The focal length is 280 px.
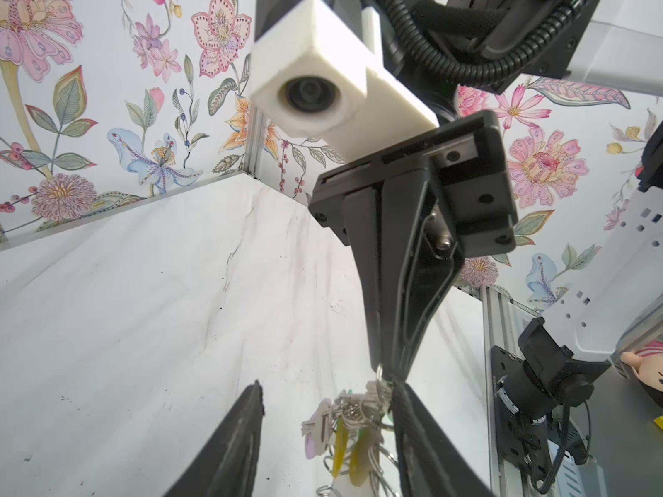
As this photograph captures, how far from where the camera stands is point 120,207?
55.5 cm

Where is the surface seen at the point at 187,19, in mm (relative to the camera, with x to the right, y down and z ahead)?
(-272, -407, 514)

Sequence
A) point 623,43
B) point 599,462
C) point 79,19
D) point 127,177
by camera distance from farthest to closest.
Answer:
point 127,177 > point 599,462 > point 79,19 > point 623,43

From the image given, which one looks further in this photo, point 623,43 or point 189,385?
point 189,385

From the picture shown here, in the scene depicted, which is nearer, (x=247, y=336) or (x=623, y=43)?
(x=623, y=43)

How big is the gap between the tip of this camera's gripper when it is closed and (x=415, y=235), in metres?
0.07

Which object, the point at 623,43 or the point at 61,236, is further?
the point at 61,236

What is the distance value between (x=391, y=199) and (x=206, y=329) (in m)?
0.36

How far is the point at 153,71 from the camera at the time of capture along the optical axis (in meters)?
0.50

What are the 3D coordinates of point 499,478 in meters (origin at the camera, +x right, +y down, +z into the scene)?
(0.212, 0.271, 0.360)

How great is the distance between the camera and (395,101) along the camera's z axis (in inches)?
4.46

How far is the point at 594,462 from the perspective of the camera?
1.371ft

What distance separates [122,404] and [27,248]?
0.30 m

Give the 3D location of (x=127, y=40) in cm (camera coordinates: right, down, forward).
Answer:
(-33.6, -32.0, 44.5)

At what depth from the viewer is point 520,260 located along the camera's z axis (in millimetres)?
661

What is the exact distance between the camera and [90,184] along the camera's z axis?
0.49 m

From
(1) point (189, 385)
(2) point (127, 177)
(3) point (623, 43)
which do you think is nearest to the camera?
(3) point (623, 43)

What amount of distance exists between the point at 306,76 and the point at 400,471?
120mm

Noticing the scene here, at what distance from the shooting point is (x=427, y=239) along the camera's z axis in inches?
5.74

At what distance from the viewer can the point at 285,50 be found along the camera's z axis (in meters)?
0.08

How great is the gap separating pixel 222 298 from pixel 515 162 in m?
0.63

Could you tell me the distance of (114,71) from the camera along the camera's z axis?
1.471 ft

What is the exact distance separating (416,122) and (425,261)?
0.07m

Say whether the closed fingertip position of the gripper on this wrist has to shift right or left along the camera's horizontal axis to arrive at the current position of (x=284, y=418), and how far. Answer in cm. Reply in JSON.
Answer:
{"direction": "left", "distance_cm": 5.4}

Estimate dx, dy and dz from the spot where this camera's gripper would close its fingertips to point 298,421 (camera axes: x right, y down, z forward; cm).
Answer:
(-3.8, 14.5, 24.4)

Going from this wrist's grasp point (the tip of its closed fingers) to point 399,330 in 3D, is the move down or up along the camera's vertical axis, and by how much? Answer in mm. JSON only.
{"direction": "up", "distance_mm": 18}

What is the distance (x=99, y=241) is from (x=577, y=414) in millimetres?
837
